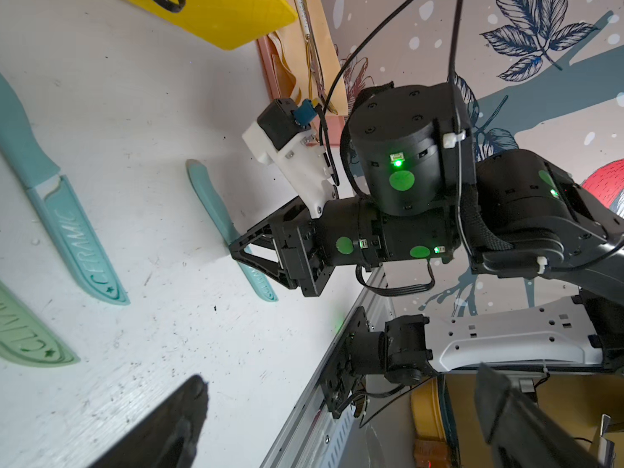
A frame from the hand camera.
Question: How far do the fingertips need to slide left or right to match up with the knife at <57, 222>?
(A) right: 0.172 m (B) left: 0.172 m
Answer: (B) left: 0.172 m

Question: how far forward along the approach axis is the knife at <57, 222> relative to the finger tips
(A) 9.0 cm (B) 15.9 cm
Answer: (A) 9.0 cm

